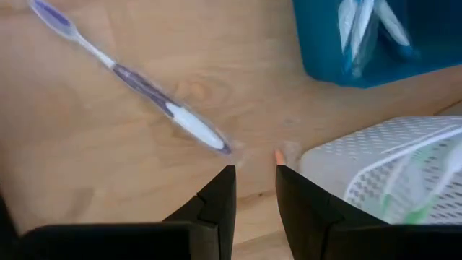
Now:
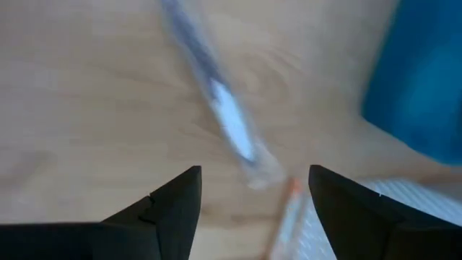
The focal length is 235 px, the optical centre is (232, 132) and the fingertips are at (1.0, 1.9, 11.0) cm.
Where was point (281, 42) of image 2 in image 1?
[210, 56]
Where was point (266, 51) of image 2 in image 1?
[200, 68]
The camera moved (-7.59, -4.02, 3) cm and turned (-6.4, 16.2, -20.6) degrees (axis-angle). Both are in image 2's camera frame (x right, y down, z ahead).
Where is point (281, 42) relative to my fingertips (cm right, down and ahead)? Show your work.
Match in image 1: (210, 56)
Lens distortion: small
Without the rotation = (210, 56) rotated by (6.4, -16.2, 20.6) degrees = (175, 5)
Parallax in x = 175 - 281 = -106 px
Pixels from centre = 175 - 232 = -57 px
Depth = (focal length * move right - pixels from centre * move ahead) / parallax = (235 * (-7.59) - (-57) * 3) / (-106) = (-1783.65 - (-171)) / (-106) = -1612.65 / (-106) = 15.2 cm
Right of the camera = (x - centre x) * depth / focal length = (281 - 232) * 15.2 / 235 = 3.2 cm
Down from the camera = (y - centre y) * depth / focal length = (42 - 132) * 15.2 / 235 = -5.8 cm
Offset = (right, down, depth) - fingertips = (3.2, -5.8, 15.2) - (1.0, 1.9, 11.0) = (2.2, -7.7, 4.2) cm
Between the fingers? no
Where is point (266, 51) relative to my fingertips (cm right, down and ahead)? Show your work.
Match in image 1: (200, 68)
Lens distortion: small
Without the rotation = (200, 68) rotated by (6.4, -16.2, 20.6) degrees = (160, 13)
Parallax in x = 160 - 266 = -106 px
Pixels from centre = 160 - 232 = -72 px
Depth = (focal length * move right - pixels from centre * move ahead) / parallax = (235 * (-7.59) - (-72) * 3) / (-106) = (-1783.65 - (-216)) / (-106) = -1567.65 / (-106) = 14.8 cm
Right of the camera = (x - centre x) * depth / focal length = (266 - 232) * 14.8 / 235 = 2.1 cm
Down from the camera = (y - centre y) * depth / focal length = (51 - 132) * 14.8 / 235 = -5.1 cm
Offset = (right, down, depth) - fingertips = (2.1, -5.1, 14.8) - (1.0, 1.9, 11.0) = (1.1, -7.0, 3.8) cm
Between the fingers? no
